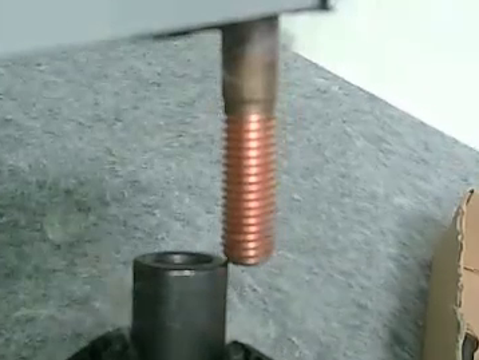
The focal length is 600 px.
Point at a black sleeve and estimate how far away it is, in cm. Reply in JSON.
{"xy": [178, 340], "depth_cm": 11.1}
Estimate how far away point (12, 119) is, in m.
0.384
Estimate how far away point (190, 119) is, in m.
0.425
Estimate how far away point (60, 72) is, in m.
0.440
